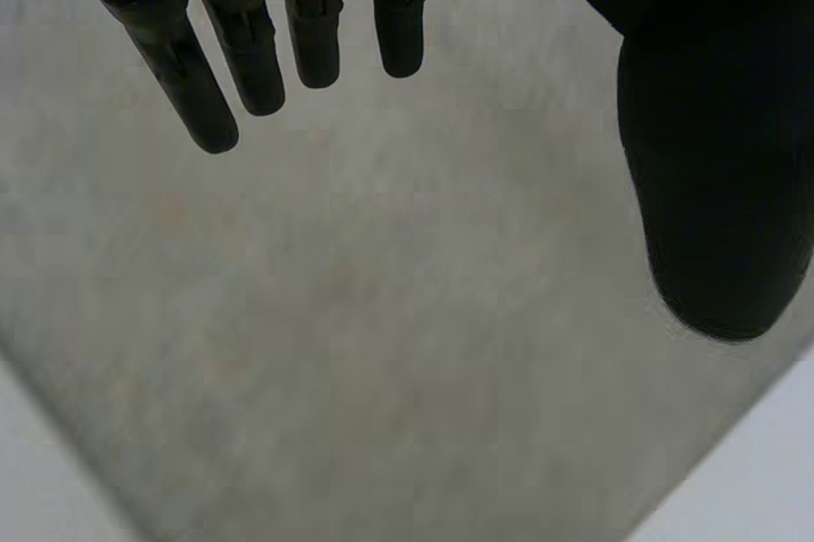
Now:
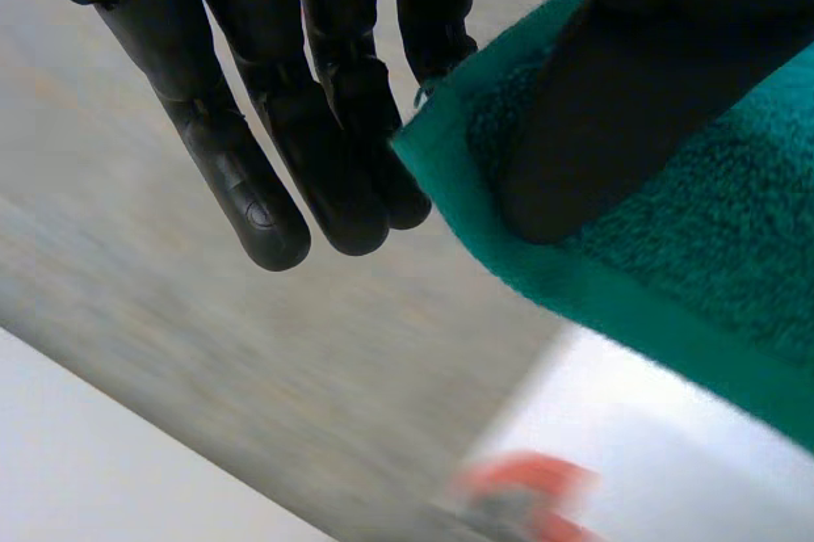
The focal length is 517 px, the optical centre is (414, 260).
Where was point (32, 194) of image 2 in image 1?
[113, 288]
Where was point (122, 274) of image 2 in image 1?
[168, 385]
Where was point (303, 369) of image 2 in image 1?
[315, 528]
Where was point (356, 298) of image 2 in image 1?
[388, 464]
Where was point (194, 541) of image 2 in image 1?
out of view
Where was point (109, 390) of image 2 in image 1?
[112, 502]
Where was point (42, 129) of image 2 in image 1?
[144, 232]
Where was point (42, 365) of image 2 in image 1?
[60, 462]
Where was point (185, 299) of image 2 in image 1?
[220, 425]
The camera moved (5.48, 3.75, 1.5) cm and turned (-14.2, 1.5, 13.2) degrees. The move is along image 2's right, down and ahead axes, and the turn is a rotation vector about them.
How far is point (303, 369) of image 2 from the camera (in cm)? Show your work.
Same point in image 1: (315, 528)
Lens distortion: small
Without the rotation = (315, 528) rotated by (14.2, -1.5, -13.2) degrees = (355, 398)
Parallax in x = 355 - 303 = 52 px
Pixels from centre = 355 - 414 = -59 px
Depth = (focal length * move right - pixels from centre * move ahead) / parallax = (517 * 5.48 - (-59) * 1.5) / 52 = (2833.16 - (-88.5)) / 52 = 2921.66 / 52 = 56.2 cm
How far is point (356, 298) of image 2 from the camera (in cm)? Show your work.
Same point in image 1: (388, 464)
Lens distortion: small
Without the rotation = (388, 464) rotated by (14.2, -1.5, -13.2) degrees = (407, 330)
Parallax in x = 407 - 356 = 51 px
Pixels from centre = 407 - 414 = -7 px
Depth = (focal length * move right - pixels from centre * move ahead) / parallax = (517 * 5.48 - (-7) * 1.5) / 51 = (2833.16 - (-10.5)) / 51 = 2843.66 / 51 = 55.8 cm
